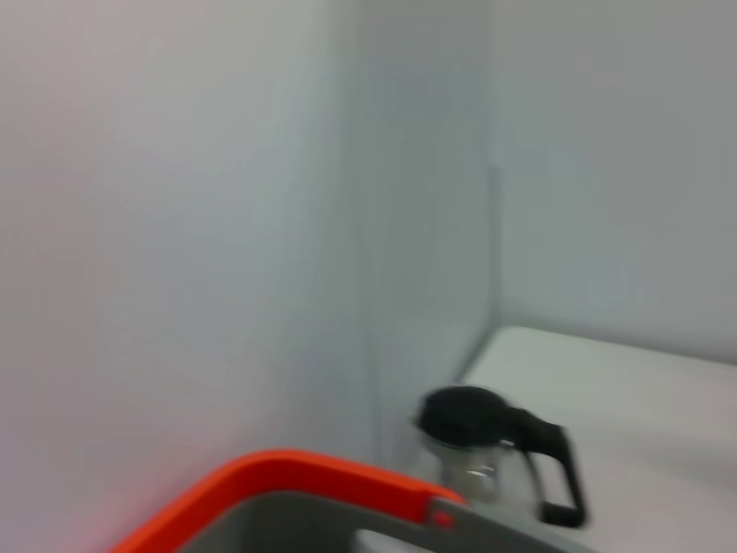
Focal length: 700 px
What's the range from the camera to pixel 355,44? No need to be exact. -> 512mm from the camera.
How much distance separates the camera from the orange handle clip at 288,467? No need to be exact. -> It's about 415mm away.
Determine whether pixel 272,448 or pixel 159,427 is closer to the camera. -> Pixel 159,427 is in front.
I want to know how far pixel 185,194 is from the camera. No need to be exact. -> Depth: 374mm.
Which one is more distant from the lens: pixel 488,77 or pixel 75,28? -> Farther: pixel 488,77
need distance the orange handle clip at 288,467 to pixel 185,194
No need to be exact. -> That's roughly 169mm.
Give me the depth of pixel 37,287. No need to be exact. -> 308mm.
